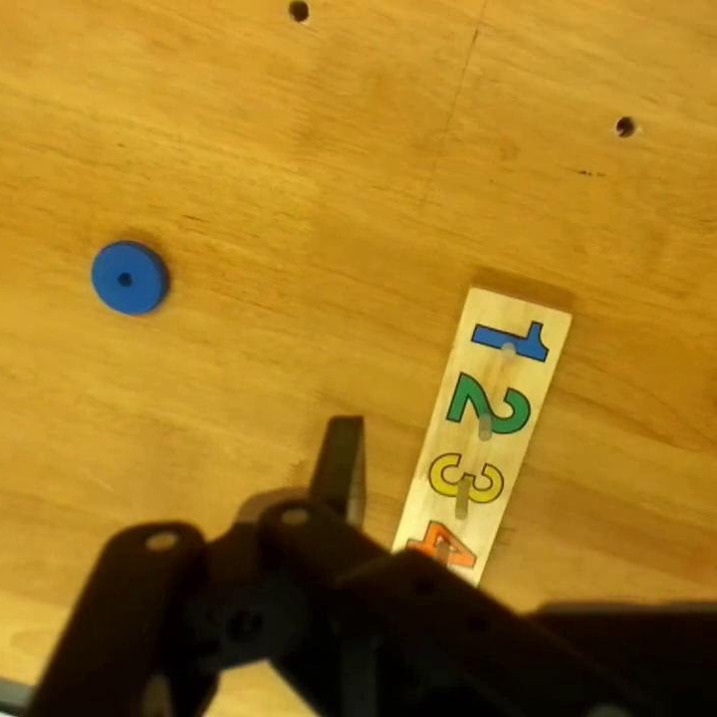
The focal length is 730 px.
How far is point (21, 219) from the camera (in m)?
0.39
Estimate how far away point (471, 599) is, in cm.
8.8
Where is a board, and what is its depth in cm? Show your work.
Position in the image: (457, 445)
Edges: (431, 417), (527, 450)
Size in pixels = √((527 - 431)² + (450 - 417)²) = 102 px
Physical size ≈ 5.7 cm
Distance from the camera = focal length × physical size / size in pixels = 730 × 5.7 / 102 = 40.8 cm
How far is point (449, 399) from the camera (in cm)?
40.1
